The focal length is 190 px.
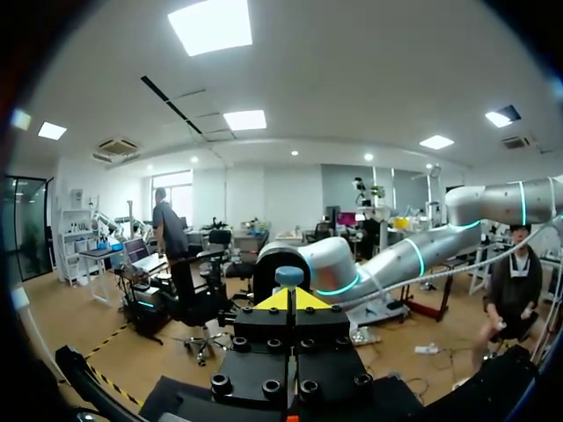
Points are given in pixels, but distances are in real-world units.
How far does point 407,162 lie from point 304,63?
13.788ft

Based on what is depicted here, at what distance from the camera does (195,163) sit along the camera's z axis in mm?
4113

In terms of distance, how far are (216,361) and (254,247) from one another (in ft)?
7.784

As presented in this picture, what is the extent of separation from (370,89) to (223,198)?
4.219 m

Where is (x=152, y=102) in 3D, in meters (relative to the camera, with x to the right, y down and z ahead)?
(-1.684, -1.440, 1.462)

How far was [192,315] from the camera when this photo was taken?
3.505 ft

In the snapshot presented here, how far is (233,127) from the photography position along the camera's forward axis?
265.3cm

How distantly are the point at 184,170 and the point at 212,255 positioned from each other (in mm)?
4347

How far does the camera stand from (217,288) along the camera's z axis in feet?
4.774

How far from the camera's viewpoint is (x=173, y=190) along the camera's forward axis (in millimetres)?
4625

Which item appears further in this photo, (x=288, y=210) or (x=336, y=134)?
(x=288, y=210)

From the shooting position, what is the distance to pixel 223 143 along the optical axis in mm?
3174

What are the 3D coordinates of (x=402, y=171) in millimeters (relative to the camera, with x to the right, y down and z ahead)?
(3704, -1596, 5251)

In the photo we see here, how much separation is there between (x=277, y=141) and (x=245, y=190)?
75.13 inches

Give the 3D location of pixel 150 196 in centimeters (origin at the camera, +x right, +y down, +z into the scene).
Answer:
(-431.0, -72.8, 456.5)

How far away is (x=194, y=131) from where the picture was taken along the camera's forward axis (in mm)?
2612

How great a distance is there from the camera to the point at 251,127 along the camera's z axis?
8.854ft

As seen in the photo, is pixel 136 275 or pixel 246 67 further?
pixel 246 67

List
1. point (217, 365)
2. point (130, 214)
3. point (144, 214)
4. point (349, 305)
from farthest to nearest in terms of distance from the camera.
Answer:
1. point (144, 214)
2. point (130, 214)
3. point (217, 365)
4. point (349, 305)

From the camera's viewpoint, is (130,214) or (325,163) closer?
(130,214)

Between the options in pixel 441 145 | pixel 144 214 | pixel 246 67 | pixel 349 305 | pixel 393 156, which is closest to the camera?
pixel 349 305

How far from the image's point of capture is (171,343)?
1.231m

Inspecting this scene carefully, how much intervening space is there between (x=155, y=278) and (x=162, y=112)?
93.01 inches
